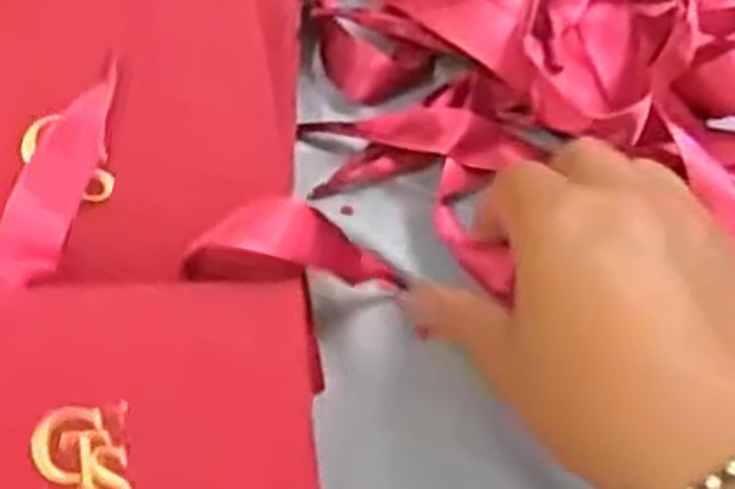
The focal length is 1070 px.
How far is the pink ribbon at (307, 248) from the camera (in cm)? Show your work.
Opposite edges: (183, 268), (406, 279)
Physical size ≈ 7.2 cm
Apparent size = √((406 - 183)² + (279 - 268)²) = 223 px
Distance from the camera = focal length × physical size / apparent size = 1070 × 7.2 / 223 = 34.5 cm
